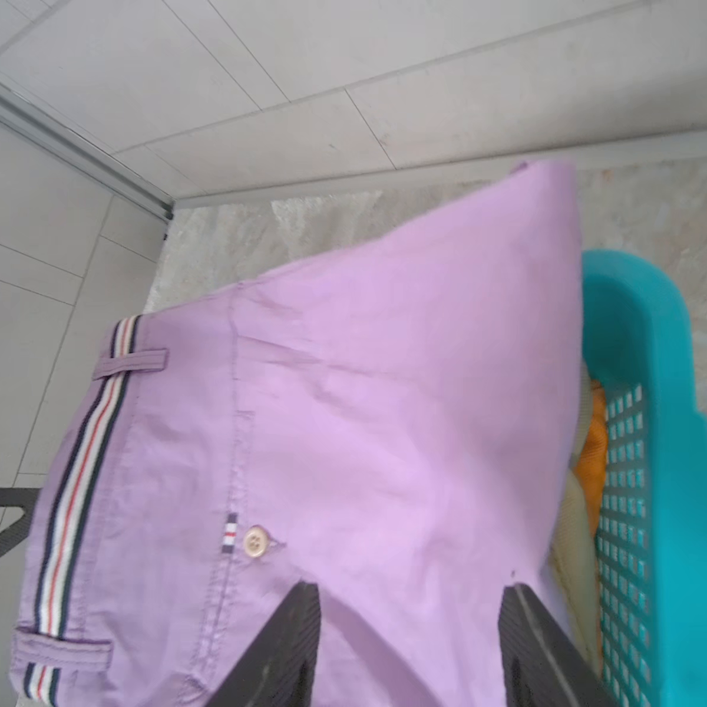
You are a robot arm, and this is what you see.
> What is the depth gap between the gripper fingertips and the basket seen at x=655, y=541, along the approach direction only?
I'd say 3.0 centimeters.
> In image terms, is the basket seen at x=655, y=541 left of the end effector?
No.
